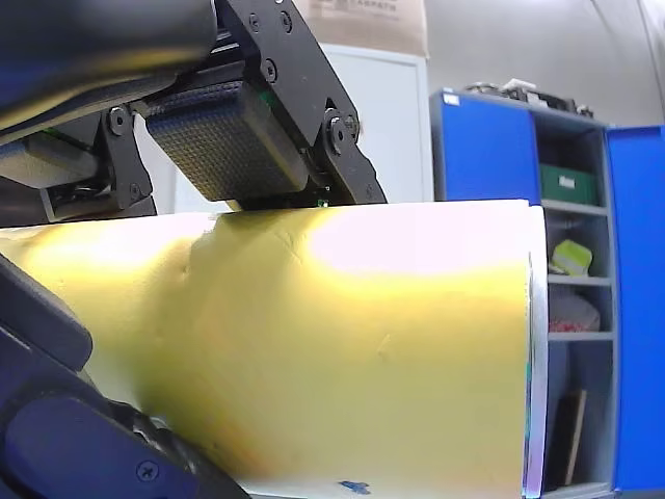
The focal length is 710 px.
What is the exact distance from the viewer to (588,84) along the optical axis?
3240mm

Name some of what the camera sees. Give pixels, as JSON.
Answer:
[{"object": "can", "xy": [343, 343]}]

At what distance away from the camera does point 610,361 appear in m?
2.905

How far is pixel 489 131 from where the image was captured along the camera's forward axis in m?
2.772

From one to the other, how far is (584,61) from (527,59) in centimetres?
43.9

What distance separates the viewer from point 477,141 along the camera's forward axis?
9.010 feet

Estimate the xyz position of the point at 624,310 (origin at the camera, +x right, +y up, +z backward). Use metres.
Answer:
(1.599, -0.118, -2.913)

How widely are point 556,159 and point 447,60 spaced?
81.5 centimetres

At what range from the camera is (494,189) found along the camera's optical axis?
275.4 centimetres

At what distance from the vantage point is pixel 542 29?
125.09 inches

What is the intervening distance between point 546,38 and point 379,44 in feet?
3.764

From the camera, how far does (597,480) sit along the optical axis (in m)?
2.773

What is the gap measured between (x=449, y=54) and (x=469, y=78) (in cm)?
14.2

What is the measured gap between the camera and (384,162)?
2.608m

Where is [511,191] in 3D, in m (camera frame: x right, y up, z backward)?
(0.955, 0.390, -2.782)
